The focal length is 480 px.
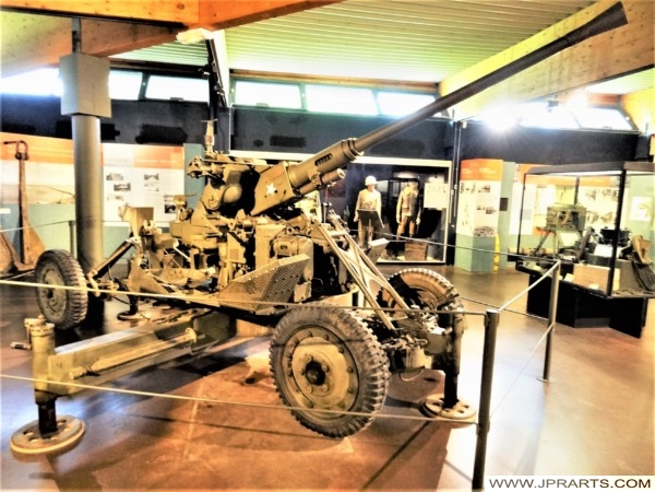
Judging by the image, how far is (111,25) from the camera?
615 cm

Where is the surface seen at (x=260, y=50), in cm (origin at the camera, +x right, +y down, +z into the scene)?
(-138, -401, 979)

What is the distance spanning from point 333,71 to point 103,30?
604cm

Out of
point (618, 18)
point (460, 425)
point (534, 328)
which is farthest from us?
point (534, 328)

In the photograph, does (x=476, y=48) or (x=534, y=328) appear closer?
(x=534, y=328)

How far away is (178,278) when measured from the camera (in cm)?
489

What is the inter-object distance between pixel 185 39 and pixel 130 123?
5552mm

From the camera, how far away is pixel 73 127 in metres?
6.60

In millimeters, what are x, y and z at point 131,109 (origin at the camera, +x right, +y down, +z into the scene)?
(-4148, -2877, 10070)

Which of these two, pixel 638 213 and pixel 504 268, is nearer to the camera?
pixel 638 213

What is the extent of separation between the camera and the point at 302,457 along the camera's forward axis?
3172mm

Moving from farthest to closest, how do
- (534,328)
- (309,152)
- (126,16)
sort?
(309,152)
(534,328)
(126,16)

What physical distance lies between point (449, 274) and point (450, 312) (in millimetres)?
7728

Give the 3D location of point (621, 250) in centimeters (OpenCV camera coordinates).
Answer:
(393, 7, 635)

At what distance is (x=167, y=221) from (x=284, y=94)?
4155 mm

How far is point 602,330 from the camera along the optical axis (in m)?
6.38

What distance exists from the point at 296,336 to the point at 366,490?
1.14 metres

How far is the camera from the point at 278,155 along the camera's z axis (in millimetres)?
10719

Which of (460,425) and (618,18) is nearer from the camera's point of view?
(618,18)

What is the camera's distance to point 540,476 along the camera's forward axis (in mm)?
3051

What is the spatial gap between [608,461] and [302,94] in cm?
997

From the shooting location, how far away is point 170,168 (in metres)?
9.61

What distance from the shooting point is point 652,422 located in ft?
12.5
